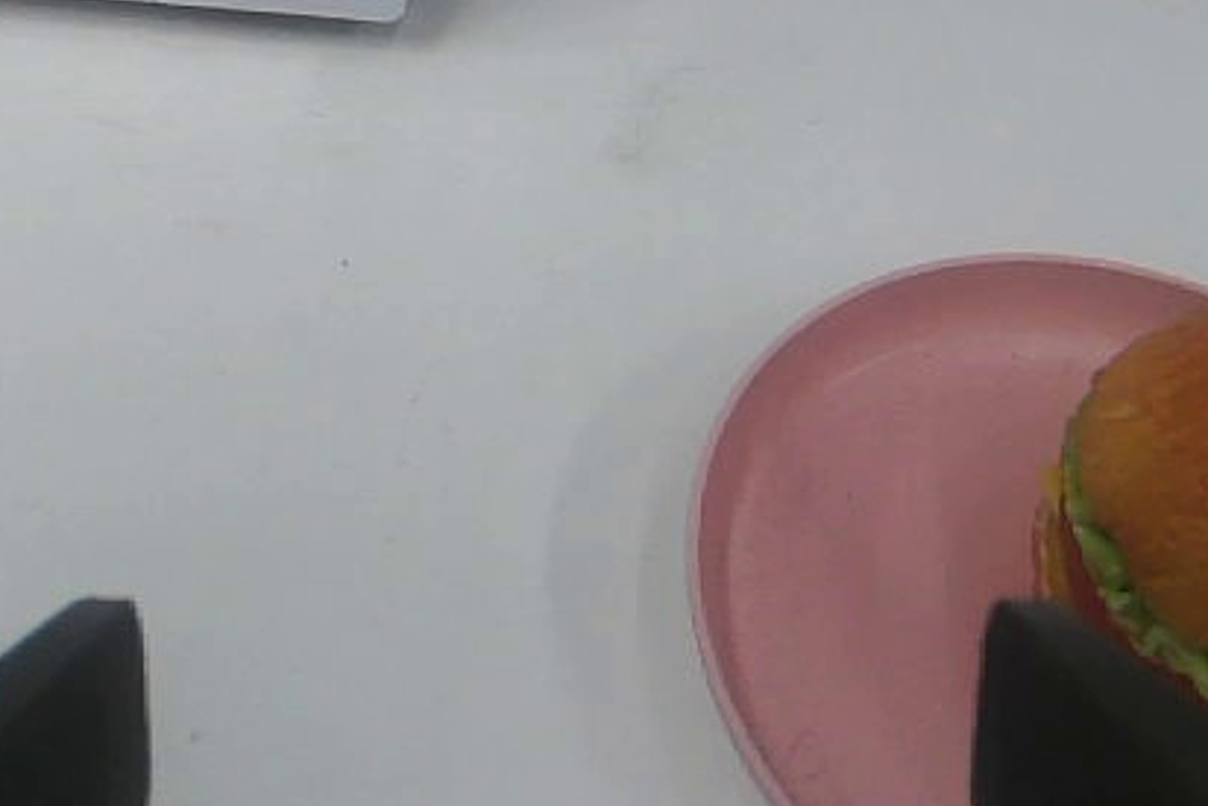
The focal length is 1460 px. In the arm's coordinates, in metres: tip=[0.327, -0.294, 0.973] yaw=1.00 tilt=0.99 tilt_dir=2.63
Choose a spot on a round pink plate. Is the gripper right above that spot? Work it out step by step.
Round pink plate: pixel (875, 523)
Where the gripper would land: below the picture
Error right in the picture ≈ 0.073 m
Error up in the picture ≈ 0.145 m
Picture right, in the arm's axes = (cos(yaw), sin(yaw)) = (cos(1.00), sin(1.00)) = (0.540, 0.841)
Picture up, in the arm's axes = (-sin(yaw), cos(yaw)) = (-0.841, 0.540)
Move = error right × picture right + error up × picture up = 0.073 × (0.540, 0.841) + 0.145 × (-0.841, 0.540) = (-0.083, 0.140) m
Target = tip + move = (0.327, -0.294) + (-0.083, 0.140) = (0.244, -0.154) m
Distance to move = √((-0.083)² + 0.140²) = 0.163 m
Lined up (within 0.02 m)? 0.163 ≥ 0.02, so no
